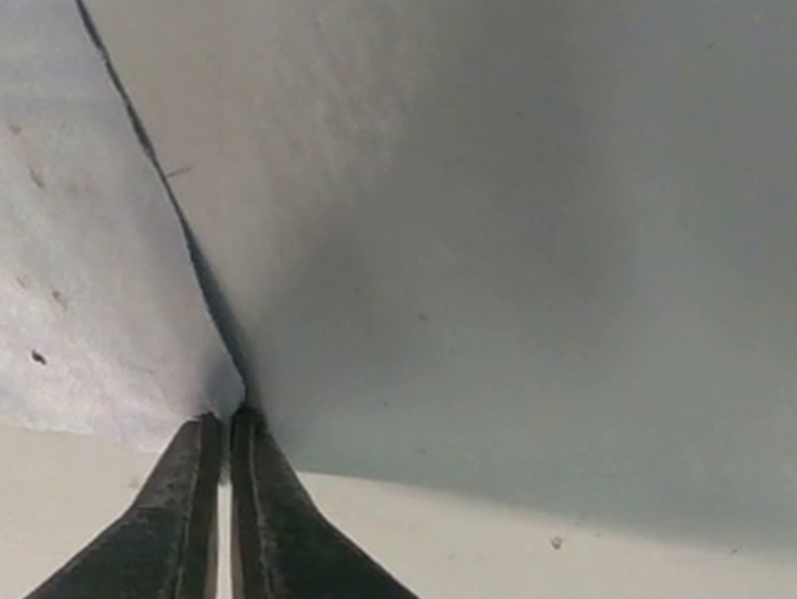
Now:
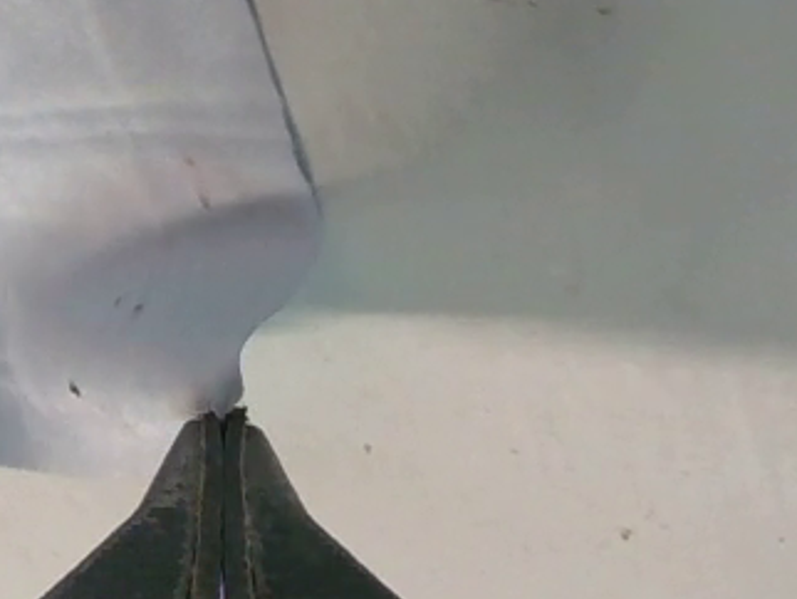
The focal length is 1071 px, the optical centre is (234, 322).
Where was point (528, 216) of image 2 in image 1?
[398, 177]
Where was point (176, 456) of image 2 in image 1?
on the gripper
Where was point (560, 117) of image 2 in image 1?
[418, 51]
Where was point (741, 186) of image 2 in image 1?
[647, 129]
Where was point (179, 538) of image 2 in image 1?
on the gripper
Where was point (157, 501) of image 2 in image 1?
on the gripper
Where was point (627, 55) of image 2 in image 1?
out of view
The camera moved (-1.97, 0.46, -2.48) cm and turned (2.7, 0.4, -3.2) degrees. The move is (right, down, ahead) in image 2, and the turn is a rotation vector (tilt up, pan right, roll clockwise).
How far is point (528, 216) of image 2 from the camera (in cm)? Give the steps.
Match in image 1: (398, 177)
Lens distortion: small
Corrected for the turn = (398, 177) rotated by (-2.7, -0.4, 3.2) degrees = (396, 237)
Disparity in x = 396 − 528 = -132 px
Pixels from centre = 396 − 234 = 162 px
Depth = (focal length × move right − pixels from centre × move ahead) ÷ disparity = (1071 × (-1.97) − 162 × (-2.48)) ÷ (-132) = (-2109.87 − (-401.76)) ÷ (-132) = -1708.11 ÷ (-132) = 12.9 cm
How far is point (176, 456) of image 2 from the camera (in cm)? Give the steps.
Match in image 1: it moves with the camera, so can't triangulate
Estimated depth ≈ 12.6 cm
